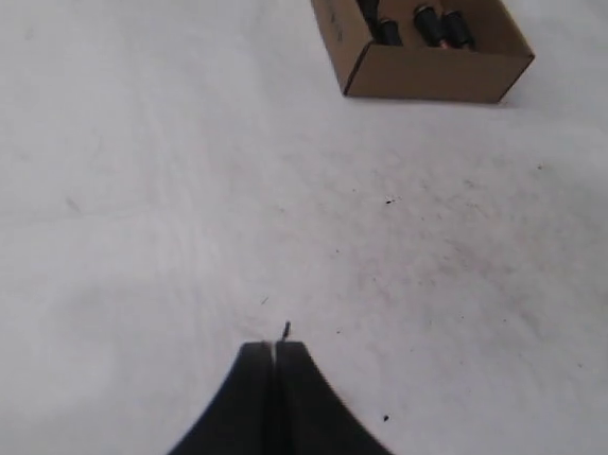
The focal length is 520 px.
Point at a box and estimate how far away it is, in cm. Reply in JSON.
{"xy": [429, 69], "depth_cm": 41.3}
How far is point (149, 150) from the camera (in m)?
0.33
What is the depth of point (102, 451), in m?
0.23
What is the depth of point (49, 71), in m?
0.34
